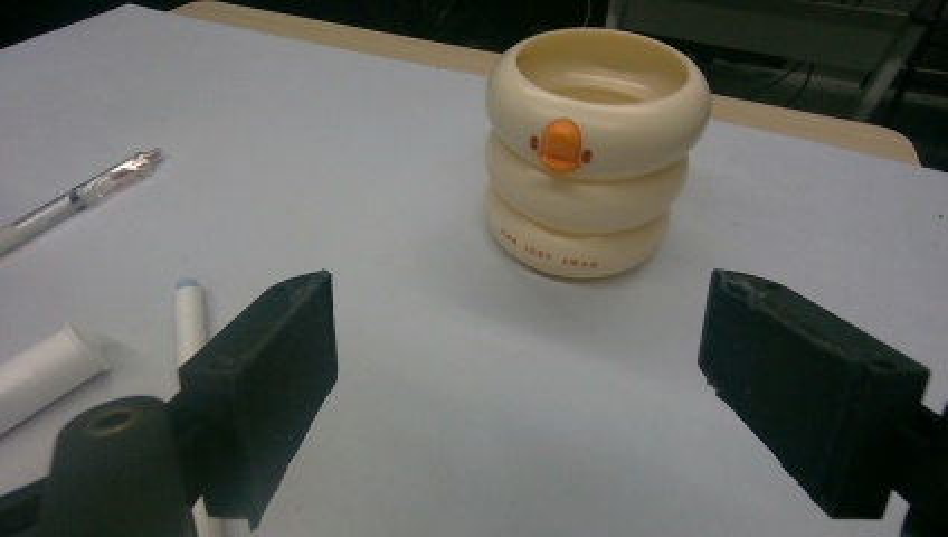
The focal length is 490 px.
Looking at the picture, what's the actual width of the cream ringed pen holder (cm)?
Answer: 9.3
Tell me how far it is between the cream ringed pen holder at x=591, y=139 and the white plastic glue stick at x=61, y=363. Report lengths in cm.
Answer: 23.8
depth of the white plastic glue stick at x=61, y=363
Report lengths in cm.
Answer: 20.2
